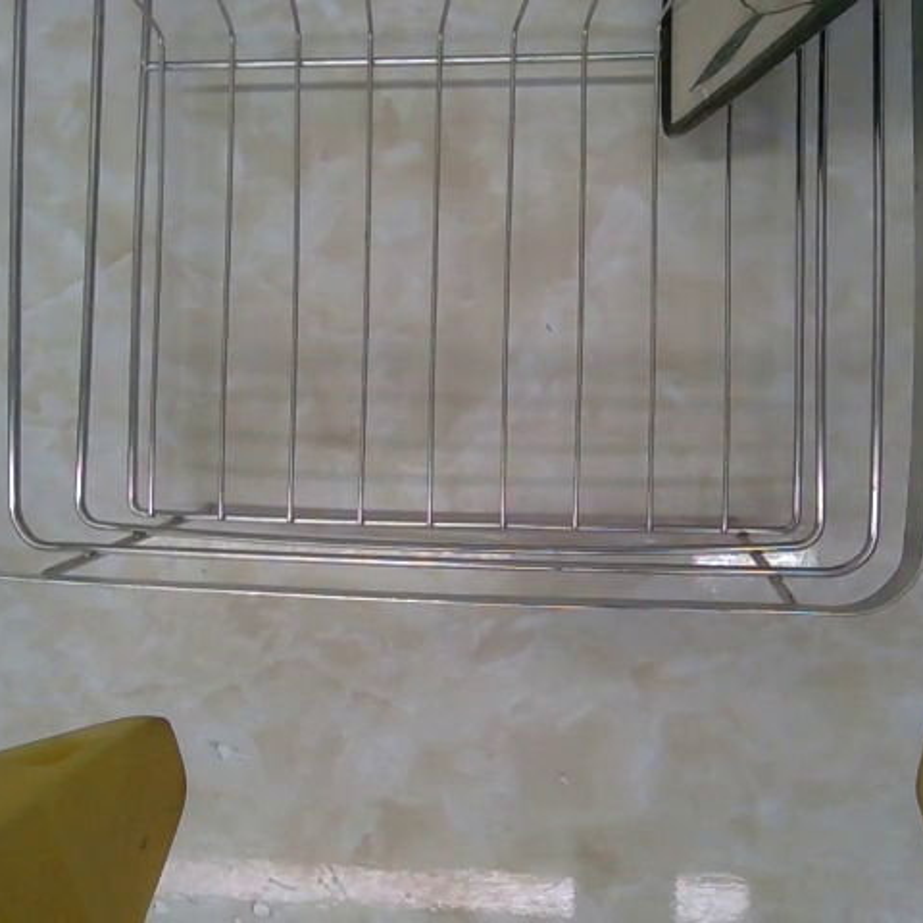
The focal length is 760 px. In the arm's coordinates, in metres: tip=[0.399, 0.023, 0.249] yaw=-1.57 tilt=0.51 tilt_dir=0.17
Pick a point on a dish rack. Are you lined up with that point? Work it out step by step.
Dish rack: pixel (412, 327)
Going straight down, the gripper lands at: (598, 581)
Error right in the image ≈ -0.082 m
Error up in the image ≈ 0.112 m
Image right, in the arm's axes = (cos(yaw), sin(yaw)) = (cos(-1.57), sin(-1.57)) = (0.001, -1.000)
Image up, in the arm's axes = (-sin(yaw), cos(yaw)) = (1.000, 0.001)
Move = error right × image right + error up × image up = -0.082 × (0.001, -1.000) + 0.112 × (1.000, 0.001) = (0.112, 0.082) m
Goal = tip + move = (0.399, 0.023) + (0.112, 0.082) = (0.511, 0.105) m
Length of the move = √(0.112² + 0.082²) = 0.139 m
Lined up (within 0.02 m)? 0.139 ≥ 0.02, so no
